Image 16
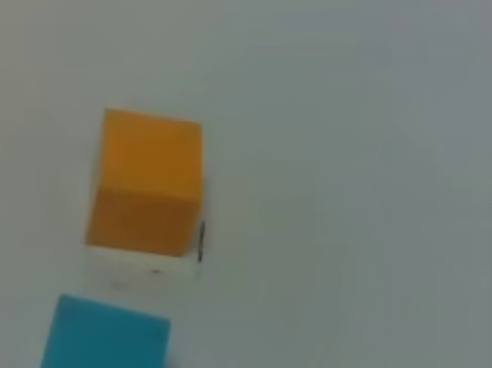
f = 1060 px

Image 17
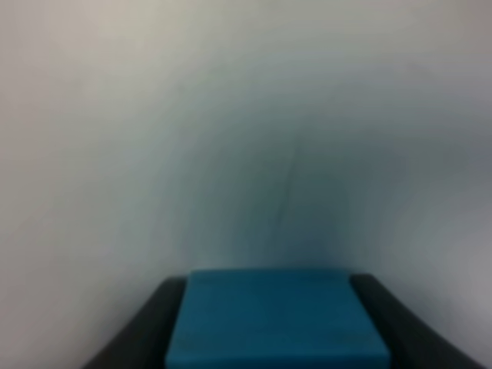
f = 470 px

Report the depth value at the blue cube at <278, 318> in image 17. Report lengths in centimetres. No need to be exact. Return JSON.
{"result_cm": 11}
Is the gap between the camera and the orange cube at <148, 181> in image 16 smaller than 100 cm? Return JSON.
{"result": true}
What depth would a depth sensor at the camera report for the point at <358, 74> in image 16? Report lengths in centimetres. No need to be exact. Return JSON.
{"result_cm": 55}
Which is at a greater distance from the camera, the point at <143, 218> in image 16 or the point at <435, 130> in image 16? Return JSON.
{"result": "point at <435, 130> in image 16"}
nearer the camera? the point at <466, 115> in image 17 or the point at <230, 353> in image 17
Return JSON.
{"result": "point at <230, 353> in image 17"}
